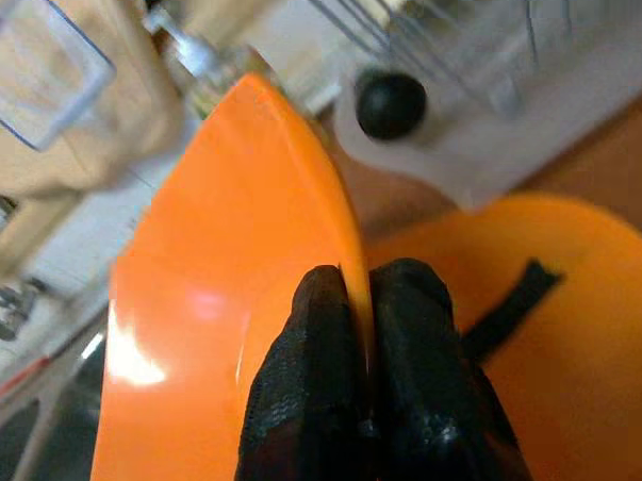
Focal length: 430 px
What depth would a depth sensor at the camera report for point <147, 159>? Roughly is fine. About 51 centimetres from the camera.
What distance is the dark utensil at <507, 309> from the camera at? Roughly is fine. About 19 centimetres.
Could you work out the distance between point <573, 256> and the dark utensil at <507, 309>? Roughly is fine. The distance is about 3 centimetres.
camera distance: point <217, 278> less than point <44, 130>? yes
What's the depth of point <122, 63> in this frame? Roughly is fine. Approximately 44 centimetres.
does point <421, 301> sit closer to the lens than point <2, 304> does yes
